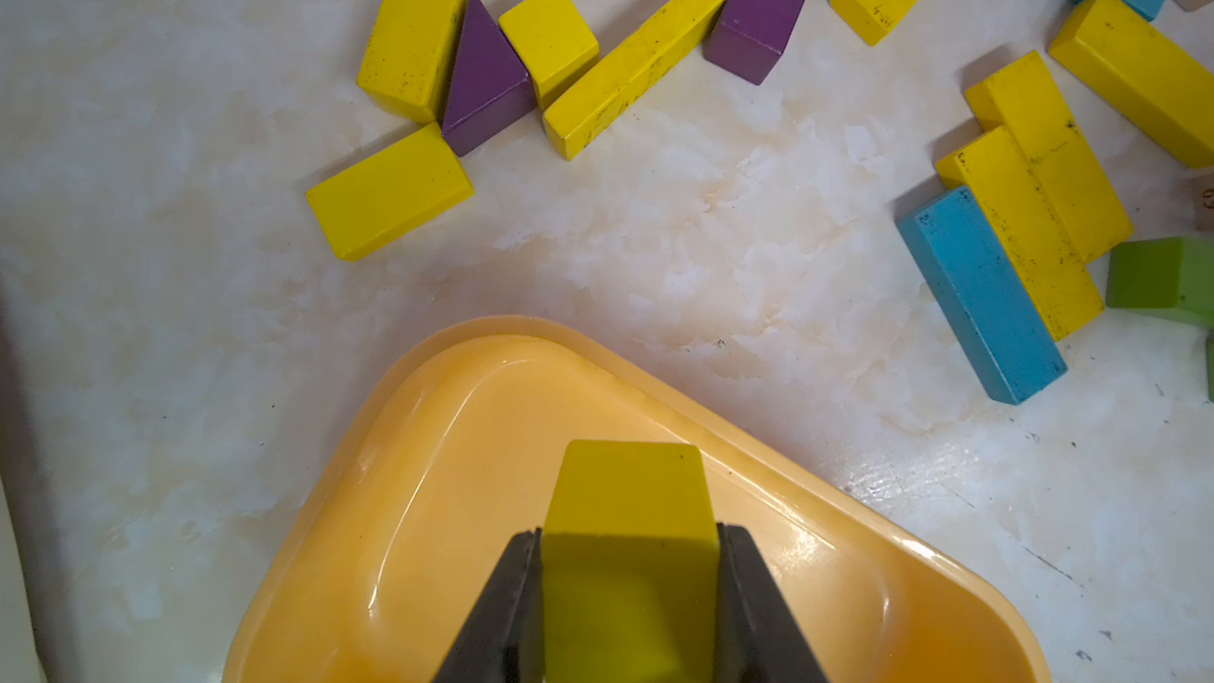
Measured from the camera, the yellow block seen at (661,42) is 20.2 centimetres away.
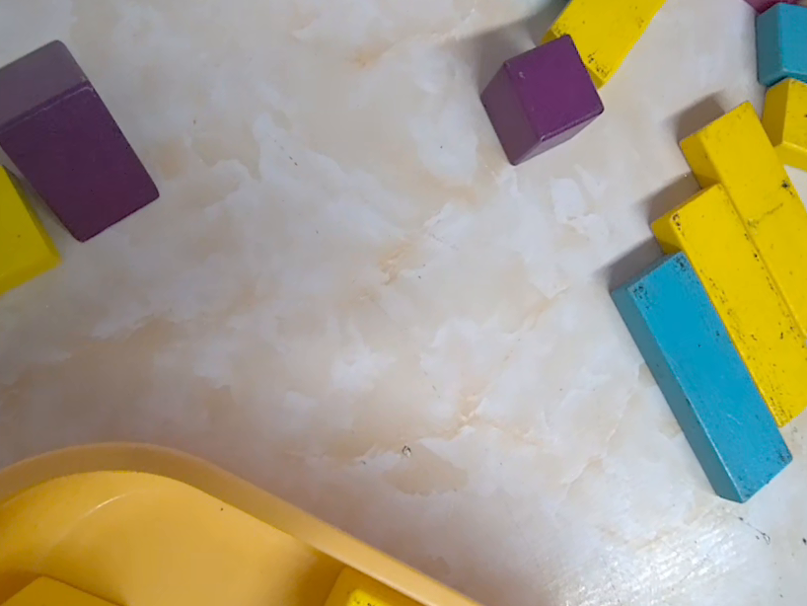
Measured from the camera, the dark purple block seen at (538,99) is 23.1 centimetres away.
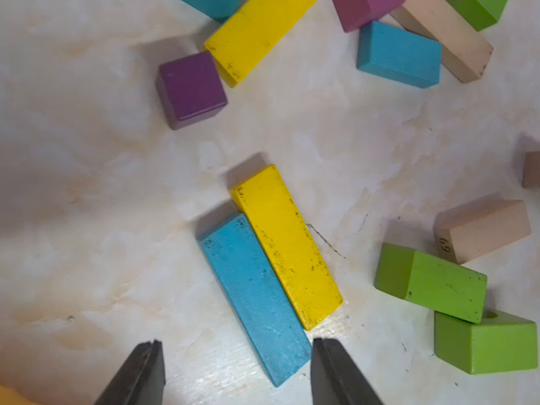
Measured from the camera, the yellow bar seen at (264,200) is 21.1 centimetres away.
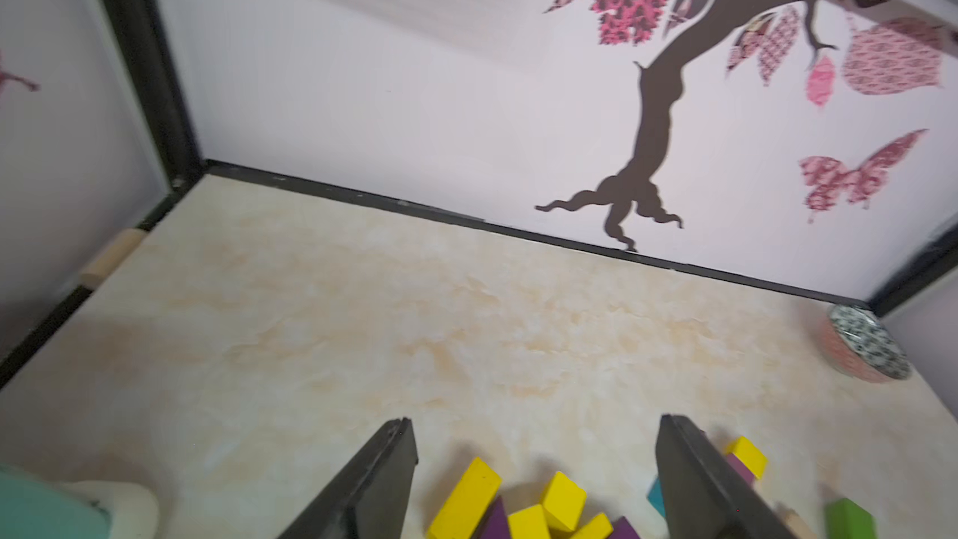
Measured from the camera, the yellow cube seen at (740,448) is 40.0 centimetres away.
